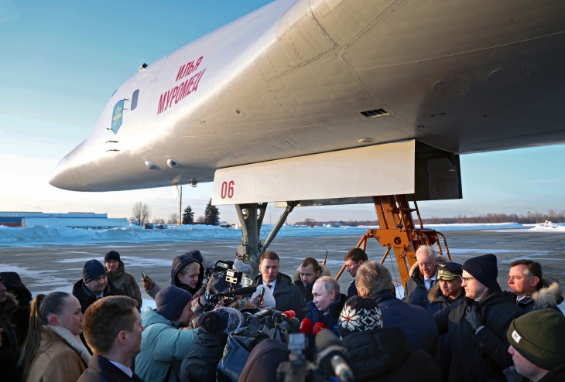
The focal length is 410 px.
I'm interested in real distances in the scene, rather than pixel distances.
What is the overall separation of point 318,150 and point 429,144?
4.99ft

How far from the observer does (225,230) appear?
41312mm

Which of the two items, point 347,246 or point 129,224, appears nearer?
point 347,246

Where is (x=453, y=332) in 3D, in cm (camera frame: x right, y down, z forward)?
(110, 91, 261)

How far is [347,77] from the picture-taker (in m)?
3.96

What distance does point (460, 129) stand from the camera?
486cm

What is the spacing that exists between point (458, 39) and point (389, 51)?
0.56 meters

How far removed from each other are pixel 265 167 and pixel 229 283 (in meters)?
3.81

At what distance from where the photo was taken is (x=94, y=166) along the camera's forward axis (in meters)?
9.43

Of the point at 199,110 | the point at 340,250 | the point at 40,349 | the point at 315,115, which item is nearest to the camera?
the point at 40,349

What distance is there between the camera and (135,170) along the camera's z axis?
28.1 ft

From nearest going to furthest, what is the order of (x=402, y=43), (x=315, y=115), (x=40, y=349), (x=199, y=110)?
(x=40, y=349), (x=402, y=43), (x=315, y=115), (x=199, y=110)

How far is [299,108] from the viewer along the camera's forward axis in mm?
4734

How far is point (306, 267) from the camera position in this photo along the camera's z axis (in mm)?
4359

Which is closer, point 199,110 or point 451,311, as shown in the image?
point 451,311

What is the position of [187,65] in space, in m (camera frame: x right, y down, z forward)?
(-1.61, -2.14, 6.92)

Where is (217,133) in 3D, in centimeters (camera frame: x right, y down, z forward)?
(-97, -85, 602)

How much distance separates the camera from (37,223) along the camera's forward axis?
58.4 metres

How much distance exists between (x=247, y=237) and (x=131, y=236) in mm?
25891

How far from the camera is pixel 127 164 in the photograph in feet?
27.6

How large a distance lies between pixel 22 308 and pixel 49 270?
9.51 meters

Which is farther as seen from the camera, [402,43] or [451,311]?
[402,43]

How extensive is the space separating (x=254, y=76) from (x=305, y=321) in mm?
3172
